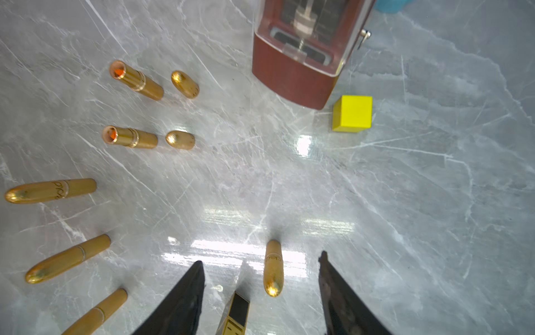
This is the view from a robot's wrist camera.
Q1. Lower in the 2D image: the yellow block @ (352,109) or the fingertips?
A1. the fingertips

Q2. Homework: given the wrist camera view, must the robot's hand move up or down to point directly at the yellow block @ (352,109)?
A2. up

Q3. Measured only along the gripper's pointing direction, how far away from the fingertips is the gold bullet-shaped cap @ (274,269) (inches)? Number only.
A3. 1.9

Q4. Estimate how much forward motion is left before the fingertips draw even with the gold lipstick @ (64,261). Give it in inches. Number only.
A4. 2.4

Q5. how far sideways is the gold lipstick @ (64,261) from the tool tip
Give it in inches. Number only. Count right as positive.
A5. -7.8

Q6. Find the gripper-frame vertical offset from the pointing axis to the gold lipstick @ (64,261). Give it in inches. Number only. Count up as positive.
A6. -3.0

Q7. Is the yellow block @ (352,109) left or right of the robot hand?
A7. right

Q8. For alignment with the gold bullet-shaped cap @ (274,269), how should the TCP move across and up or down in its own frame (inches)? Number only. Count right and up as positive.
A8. 0.4, -2.5

